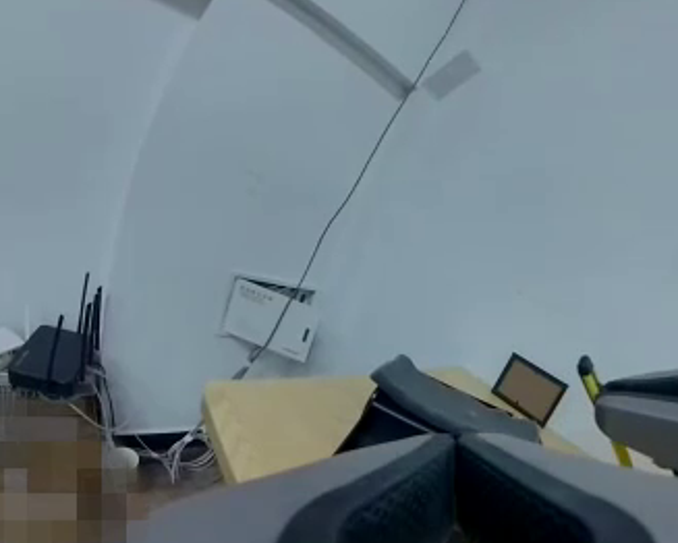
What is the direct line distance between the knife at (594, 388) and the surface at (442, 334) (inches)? about 27 inches
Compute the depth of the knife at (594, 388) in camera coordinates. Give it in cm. about 14 centimetres
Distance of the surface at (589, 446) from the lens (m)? about 0.45 metres
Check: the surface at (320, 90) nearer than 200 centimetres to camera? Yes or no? yes
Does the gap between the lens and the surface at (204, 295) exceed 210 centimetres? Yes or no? no
